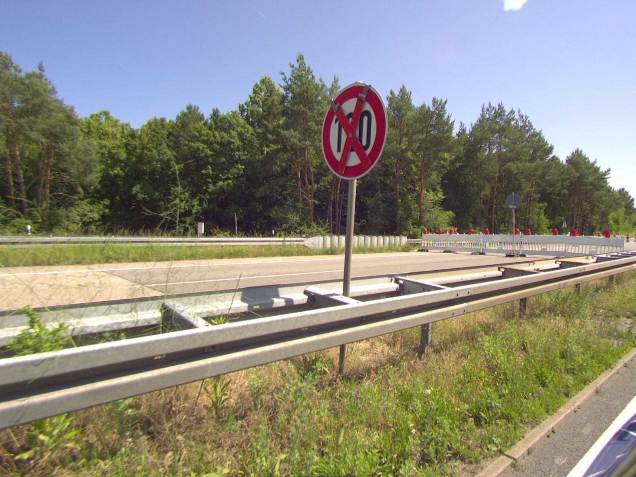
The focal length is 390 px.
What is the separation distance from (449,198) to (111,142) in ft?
125

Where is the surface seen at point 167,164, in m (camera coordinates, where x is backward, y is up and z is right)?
(-38.11, 6.87, -14.61)

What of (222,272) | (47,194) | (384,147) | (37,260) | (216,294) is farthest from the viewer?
(47,194)

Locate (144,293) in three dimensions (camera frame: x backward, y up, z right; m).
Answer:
(-6.68, -0.89, -2.95)

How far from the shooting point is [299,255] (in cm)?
1787

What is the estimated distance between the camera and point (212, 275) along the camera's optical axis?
9566mm

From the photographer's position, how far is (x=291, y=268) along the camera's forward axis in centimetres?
1148

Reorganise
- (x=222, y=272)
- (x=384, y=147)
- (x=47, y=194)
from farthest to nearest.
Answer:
1. (x=47, y=194)
2. (x=222, y=272)
3. (x=384, y=147)

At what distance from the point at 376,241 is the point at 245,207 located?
20.3 metres

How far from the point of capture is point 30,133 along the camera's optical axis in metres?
29.4

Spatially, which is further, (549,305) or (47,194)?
(47,194)

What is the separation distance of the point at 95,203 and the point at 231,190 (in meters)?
12.9

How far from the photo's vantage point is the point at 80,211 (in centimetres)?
3664

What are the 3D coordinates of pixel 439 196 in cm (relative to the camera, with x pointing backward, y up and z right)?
(-4445, 450, 1368)

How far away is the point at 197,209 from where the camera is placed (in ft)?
120

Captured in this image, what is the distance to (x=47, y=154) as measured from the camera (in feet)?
103

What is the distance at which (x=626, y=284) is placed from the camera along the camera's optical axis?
8.77 m

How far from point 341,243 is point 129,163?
95.2 ft

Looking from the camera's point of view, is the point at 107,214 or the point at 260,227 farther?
the point at 260,227

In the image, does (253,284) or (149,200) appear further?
(149,200)

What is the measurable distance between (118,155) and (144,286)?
3532 centimetres

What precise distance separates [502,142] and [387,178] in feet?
49.9

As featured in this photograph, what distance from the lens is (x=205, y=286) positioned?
7666 mm
